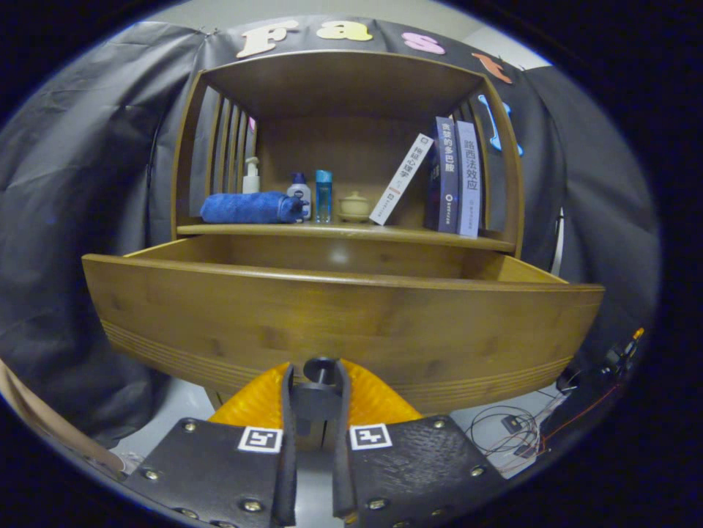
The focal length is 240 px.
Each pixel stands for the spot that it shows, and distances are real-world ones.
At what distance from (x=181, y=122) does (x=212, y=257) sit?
0.929 feet

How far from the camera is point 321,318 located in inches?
5.43

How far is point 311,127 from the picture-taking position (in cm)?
55.8

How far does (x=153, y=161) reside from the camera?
50.8 cm

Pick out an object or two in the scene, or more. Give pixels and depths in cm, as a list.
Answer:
- little lidded pot [354,207]: 51.7 cm
- small dark knob [319,370]: 13.8 cm
- wooden drawer [340,322]: 13.8 cm
- pump bottle [250,177]: 50.4 cm
- rolled blue towel [248,207]: 34.6 cm

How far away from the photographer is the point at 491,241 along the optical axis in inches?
12.68

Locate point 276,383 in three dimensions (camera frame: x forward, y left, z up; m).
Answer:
(0.106, 0.037, -0.072)

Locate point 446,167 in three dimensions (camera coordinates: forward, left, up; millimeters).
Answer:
(380, -178, 199)

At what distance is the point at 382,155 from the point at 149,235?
745 mm

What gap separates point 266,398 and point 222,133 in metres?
0.544

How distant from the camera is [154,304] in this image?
5.60 inches

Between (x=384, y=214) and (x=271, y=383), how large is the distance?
1.369 feet

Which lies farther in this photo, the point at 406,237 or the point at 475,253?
the point at 475,253

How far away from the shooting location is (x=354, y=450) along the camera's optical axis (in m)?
0.053

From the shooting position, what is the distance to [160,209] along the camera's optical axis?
0.542 meters

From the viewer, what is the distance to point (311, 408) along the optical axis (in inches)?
4.29

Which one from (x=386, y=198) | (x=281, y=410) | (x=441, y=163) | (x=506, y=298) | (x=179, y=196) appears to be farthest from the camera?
(x=386, y=198)

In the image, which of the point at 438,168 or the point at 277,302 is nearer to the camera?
the point at 277,302
